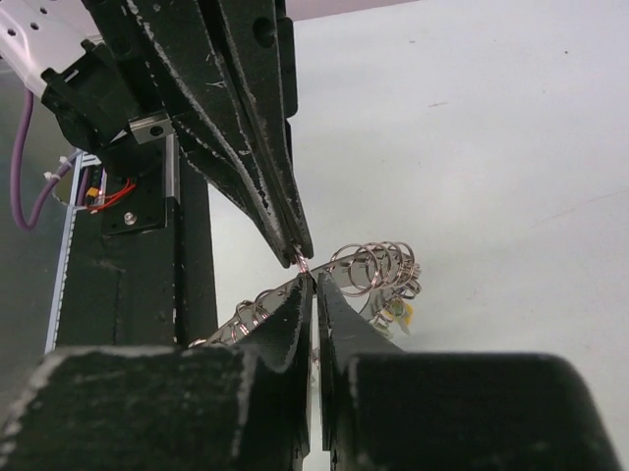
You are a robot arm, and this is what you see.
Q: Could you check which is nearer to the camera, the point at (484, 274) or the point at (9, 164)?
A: the point at (484, 274)
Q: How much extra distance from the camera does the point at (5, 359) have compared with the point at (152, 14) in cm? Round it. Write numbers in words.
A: twenty-five centimetres
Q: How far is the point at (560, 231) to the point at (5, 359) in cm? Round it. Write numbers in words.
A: fifty-nine centimetres
